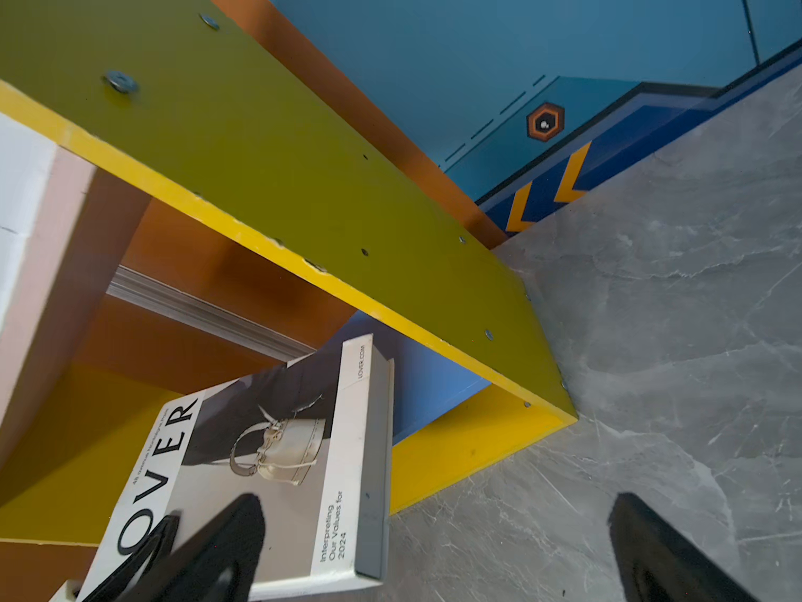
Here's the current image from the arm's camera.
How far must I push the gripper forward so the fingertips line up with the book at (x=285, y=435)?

0.161 meters

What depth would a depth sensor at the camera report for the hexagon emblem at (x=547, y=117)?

0.419 meters

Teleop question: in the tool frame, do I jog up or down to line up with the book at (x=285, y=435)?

down

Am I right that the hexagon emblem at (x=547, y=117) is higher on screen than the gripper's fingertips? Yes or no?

yes

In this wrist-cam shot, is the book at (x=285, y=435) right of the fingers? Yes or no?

no

